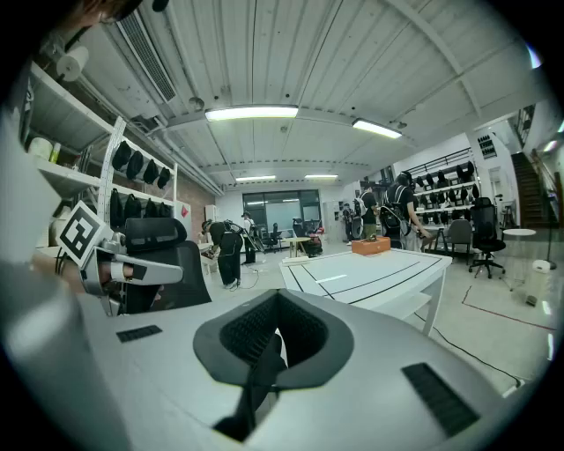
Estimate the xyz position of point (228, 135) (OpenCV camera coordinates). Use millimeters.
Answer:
(-1053, -1786, 2258)

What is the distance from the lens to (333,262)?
2.408 feet

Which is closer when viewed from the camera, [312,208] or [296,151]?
[296,151]

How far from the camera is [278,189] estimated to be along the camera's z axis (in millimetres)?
4504

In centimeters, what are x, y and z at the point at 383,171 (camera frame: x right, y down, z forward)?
(385.2, -201.4, 409.6)

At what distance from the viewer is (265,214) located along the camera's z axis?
446.9 centimetres

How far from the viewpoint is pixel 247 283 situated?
236.4 centimetres

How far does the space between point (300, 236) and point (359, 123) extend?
2.600 metres

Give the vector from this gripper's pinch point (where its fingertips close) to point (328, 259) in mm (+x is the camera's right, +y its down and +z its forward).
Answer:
(307, 171, 708)

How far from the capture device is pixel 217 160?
3.133m

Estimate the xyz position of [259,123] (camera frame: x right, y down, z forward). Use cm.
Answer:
(-40.4, -185.4, 208.2)

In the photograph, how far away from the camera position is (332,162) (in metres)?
3.905

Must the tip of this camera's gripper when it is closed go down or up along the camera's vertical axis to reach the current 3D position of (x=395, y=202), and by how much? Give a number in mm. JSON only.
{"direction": "up", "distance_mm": 323}

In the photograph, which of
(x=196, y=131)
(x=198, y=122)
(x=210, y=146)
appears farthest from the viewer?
(x=210, y=146)

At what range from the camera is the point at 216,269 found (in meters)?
3.009

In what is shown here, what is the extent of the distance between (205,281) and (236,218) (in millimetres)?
2486

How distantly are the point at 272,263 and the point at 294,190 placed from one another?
8.473ft

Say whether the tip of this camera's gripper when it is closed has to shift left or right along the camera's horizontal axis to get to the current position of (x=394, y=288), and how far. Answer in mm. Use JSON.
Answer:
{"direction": "right", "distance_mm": 393}

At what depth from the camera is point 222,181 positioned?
419.4 cm

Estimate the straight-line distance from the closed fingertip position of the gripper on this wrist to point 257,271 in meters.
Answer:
3.085

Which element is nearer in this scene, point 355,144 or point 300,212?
point 355,144

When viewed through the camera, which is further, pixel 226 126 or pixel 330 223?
pixel 330 223

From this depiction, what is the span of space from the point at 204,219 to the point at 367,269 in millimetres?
4304

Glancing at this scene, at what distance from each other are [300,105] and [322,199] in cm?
332.9

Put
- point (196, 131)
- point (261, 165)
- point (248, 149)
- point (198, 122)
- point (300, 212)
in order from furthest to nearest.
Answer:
point (300, 212) → point (261, 165) → point (248, 149) → point (196, 131) → point (198, 122)

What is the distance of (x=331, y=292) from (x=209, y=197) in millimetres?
4995

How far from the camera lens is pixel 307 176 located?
4.109 meters
